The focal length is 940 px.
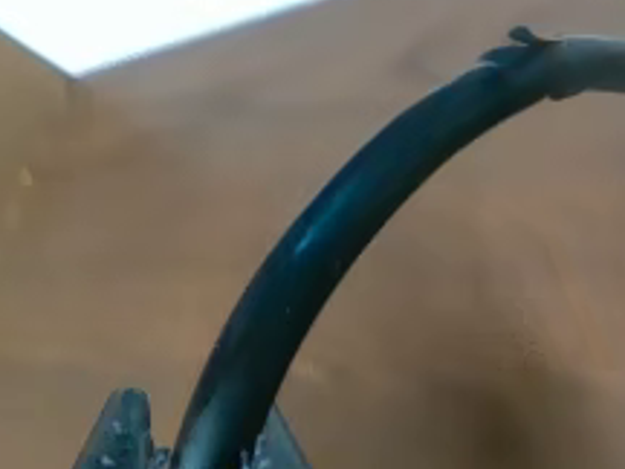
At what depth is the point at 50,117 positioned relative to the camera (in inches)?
42.27

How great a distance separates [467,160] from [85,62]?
558 millimetres

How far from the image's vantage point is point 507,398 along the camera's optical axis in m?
0.571

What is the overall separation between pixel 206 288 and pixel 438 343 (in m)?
0.232

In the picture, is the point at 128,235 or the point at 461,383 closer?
the point at 461,383

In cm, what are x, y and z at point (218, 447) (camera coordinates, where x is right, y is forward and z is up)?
(-0.8, 8.0, -1.8)

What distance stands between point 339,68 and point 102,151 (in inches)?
12.50

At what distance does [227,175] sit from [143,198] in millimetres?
113

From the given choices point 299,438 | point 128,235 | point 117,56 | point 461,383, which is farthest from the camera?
point 117,56

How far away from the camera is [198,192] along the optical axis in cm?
84.4

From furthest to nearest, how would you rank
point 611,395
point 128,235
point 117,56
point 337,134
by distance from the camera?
point 117,56, point 128,235, point 337,134, point 611,395

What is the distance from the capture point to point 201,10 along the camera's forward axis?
0.894 meters

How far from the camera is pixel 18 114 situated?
1041 millimetres

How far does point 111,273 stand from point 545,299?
0.436 meters

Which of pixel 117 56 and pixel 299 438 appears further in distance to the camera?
pixel 117 56

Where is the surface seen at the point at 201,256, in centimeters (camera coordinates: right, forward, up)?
(-9.7, 80.2, -1.8)

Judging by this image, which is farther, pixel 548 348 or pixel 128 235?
pixel 128 235

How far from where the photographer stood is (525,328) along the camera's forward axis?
1.911ft

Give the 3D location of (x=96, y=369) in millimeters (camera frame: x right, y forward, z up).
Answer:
(-192, 828, -119)

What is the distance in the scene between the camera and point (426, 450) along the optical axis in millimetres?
589

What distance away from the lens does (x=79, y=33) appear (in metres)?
0.992

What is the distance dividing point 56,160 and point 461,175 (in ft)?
1.791

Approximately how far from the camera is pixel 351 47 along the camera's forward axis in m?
0.790
